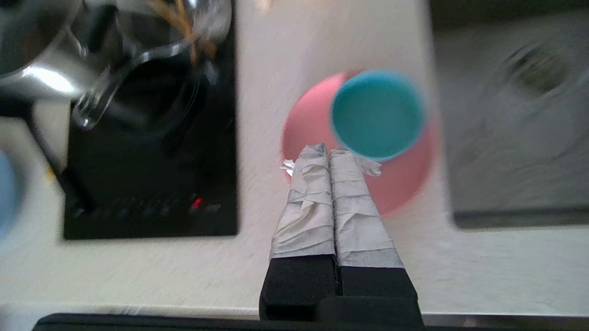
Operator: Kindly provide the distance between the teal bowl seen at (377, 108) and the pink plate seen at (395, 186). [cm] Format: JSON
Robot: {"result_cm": 10.2}
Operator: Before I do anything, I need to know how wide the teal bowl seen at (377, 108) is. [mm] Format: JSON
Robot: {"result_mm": 109}
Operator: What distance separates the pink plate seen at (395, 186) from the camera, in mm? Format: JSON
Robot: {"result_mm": 382}
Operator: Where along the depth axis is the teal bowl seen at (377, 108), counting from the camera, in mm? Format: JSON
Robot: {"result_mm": 379}
